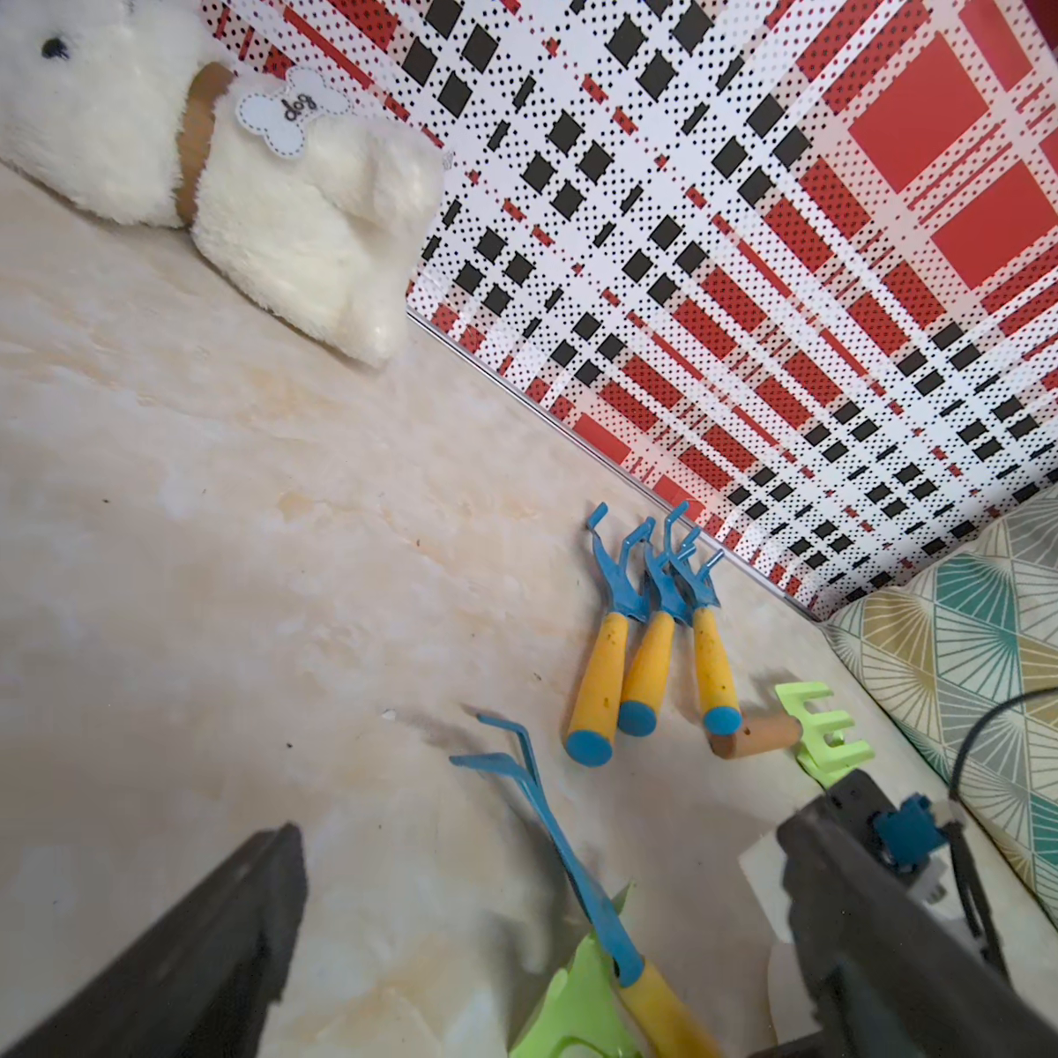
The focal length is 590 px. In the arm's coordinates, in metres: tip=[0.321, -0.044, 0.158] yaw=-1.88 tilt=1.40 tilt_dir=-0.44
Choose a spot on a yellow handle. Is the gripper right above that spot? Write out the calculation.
Yellow handle: at (594, 718)
Spot straight below the gripper: (217, 1052)
Error right in the picture ≈ 0.134 m
Error up in the picture ≈ 0.143 m
Picture right, in the arm's axes = (cos(yaw), sin(yaw)) = (cos(-1.88), sin(-1.88)) = (-0.304, -0.953)
Picture up, in the arm's axes = (-sin(yaw), cos(yaw)) = (0.953, -0.304)
Move = error right * picture right + error up * picture up = 0.134 * (-0.304, -0.953) + 0.143 * (0.953, -0.304) = (0.096, -0.171) m
Target = tip + move = (0.321, -0.044) + (0.096, -0.171) = (0.417, -0.215) m
Length of the move = sqrt(0.096^2 + (-0.171)^2) = 0.196 m
Lined up (within 0.02 m)? 0.196 >= 0.02, so no
